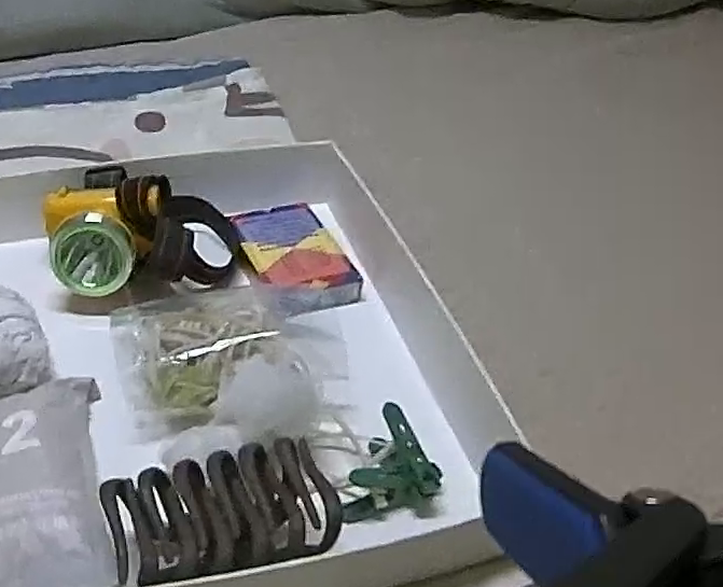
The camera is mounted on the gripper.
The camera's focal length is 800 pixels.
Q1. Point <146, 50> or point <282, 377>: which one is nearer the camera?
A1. point <282, 377>

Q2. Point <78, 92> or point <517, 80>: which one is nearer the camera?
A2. point <78, 92>

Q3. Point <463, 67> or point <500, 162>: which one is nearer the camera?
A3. point <500, 162>

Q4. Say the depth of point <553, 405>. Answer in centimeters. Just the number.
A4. 48

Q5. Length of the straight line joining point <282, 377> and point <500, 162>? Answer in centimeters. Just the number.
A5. 38

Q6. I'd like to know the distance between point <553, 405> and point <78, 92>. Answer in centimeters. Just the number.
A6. 47

